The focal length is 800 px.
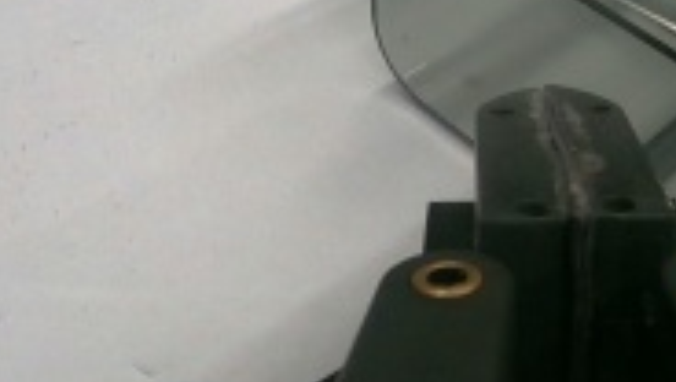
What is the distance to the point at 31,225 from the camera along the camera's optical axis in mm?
144

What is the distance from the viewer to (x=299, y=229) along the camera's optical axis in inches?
5.58

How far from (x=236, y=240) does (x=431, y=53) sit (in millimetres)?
48

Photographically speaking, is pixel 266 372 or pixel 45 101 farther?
pixel 45 101

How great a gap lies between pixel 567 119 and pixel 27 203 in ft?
0.307

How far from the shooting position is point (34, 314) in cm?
13.3

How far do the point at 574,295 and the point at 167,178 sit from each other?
8.8 centimetres

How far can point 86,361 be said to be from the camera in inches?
5.04

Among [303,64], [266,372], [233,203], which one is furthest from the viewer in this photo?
[303,64]

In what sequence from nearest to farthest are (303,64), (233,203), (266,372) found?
(266,372), (233,203), (303,64)

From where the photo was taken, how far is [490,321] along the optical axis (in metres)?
0.069

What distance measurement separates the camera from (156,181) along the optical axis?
14.9 centimetres

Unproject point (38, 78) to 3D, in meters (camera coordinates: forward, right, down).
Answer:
(0.165, -0.055, -0.021)

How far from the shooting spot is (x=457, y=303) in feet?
0.238

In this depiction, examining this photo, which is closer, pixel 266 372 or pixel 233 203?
pixel 266 372

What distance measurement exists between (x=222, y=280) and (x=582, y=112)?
0.066 metres

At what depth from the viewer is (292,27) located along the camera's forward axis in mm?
174

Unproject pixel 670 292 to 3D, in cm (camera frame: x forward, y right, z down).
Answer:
(7.1, 3.1, 1.0)

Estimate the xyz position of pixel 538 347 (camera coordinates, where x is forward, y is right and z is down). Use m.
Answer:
(0.082, 0.021, 0.017)

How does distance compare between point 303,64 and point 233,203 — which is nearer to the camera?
point 233,203

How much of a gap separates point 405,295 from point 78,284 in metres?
0.077

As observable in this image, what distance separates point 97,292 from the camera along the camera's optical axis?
135 millimetres
